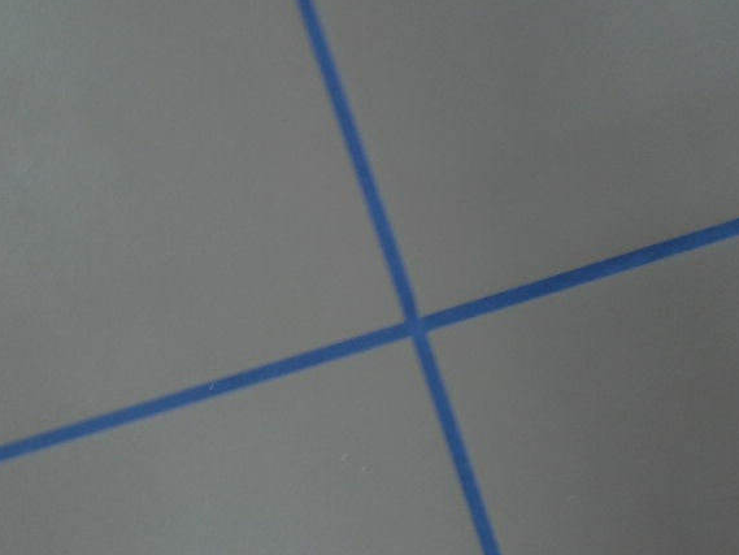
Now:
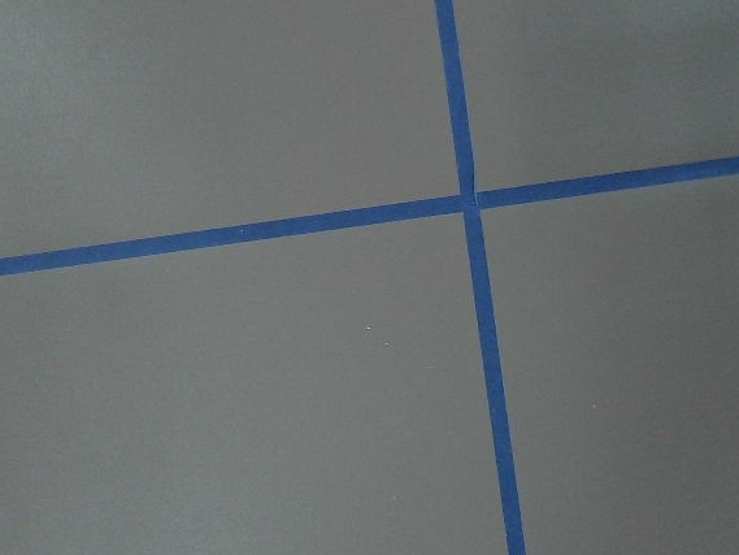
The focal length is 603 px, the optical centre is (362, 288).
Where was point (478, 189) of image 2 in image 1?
[421, 313]
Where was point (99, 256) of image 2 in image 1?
[85, 431]
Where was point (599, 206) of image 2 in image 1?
[537, 311]
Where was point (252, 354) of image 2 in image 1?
[239, 499]
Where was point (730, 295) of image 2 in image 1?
[677, 375]
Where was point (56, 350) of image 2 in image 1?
[60, 522]
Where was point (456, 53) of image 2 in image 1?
[379, 193]
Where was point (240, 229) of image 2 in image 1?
[209, 385]
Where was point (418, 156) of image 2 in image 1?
[361, 292]
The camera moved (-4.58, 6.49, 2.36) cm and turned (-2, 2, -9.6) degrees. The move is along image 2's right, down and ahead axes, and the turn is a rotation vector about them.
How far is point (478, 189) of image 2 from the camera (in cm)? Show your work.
Match in image 1: (421, 313)
Lens distortion: small
With the camera's turn undone = (421, 313) rotated by (2, -2, 9.6) degrees = (397, 300)
Parallax in y = 300 - 189 = 111 px
Pixels from centre = 300 - 288 = 12 px
Depth = (focal length * move down - pixels from centre * move ahead) / parallax = (603 * 6.49 - 12 * 2.36) / 111 = (3913.47 - 28.32) / 111 = 3885.15 / 111 = 35.0 cm
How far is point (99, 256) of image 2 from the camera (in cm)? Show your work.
Match in image 1: (85, 431)
Lens distortion: small
With the camera's turn undone = (85, 431) rotated by (2, -2, 9.6) degrees = (42, 361)
Parallax in y = 361 - 256 = 105 px
Pixels from centre = 361 - 288 = 73 px
Depth = (focal length * move down - pixels from centre * move ahead) / parallax = (603 * 6.49 - 73 * 2.36) / 105 = (3913.47 - 172.28) / 105 = 3741.19 / 105 = 35.6 cm
